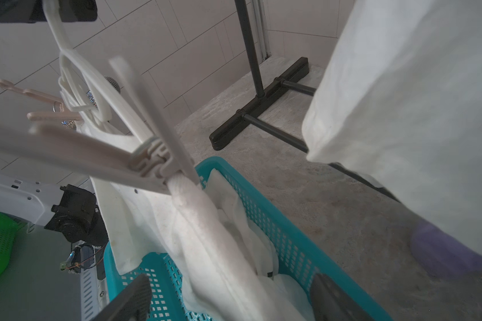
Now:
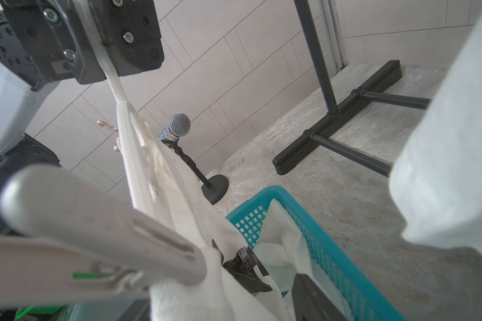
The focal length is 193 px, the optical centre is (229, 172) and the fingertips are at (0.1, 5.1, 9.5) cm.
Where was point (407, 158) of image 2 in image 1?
[313, 108]
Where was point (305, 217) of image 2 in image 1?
[242, 181]
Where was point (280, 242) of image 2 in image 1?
[220, 207]
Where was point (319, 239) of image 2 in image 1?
[253, 196]
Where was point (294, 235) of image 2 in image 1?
[232, 198]
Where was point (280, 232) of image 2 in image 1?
[219, 199]
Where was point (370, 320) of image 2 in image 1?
[294, 256]
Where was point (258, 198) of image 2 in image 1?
[200, 168]
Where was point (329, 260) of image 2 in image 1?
[261, 212]
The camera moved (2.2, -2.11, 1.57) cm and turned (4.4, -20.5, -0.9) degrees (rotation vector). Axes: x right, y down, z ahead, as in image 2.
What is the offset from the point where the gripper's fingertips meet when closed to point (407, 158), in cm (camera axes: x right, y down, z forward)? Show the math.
Same point in image 1: (313, 108)
Lens distortion: small, but non-square pixels can throw off triangulation
Depth by eye ≈ 7.8 cm
Right of the camera = (x - centre x) × depth / focal length = (407 - 229) × 7.8 / 193 = 7.2 cm
Down from the camera = (y - centre y) × depth / focal length = (158 - 172) × 7.8 / 193 = -0.6 cm
Offset = (right, down, depth) - fingertips = (7.2, -0.6, 7.8) - (0.1, 5.1, 9.5) = (7.1, -5.7, -1.7) cm
Between the fingers? no
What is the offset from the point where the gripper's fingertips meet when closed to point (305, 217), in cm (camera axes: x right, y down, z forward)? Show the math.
Same point in image 1: (242, 181)
Lens distortion: small, but non-square pixels can throw off triangulation
Depth by eye ≈ 27.2 cm
Right of the camera ≈ 10.7 cm
Down from the camera ≈ 6.0 cm
Offset = (right, down, depth) - fingertips = (10.7, 6.0, 27.2) - (0.1, 5.1, 9.5) = (10.6, 0.9, 17.7) cm
Between the fingers? no
